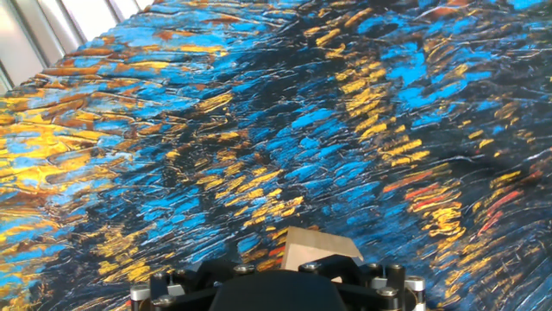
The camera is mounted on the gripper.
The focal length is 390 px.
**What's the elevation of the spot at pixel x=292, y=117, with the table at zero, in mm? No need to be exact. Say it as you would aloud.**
zero millimetres

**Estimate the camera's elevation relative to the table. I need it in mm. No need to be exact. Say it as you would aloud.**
three hundred sixty millimetres

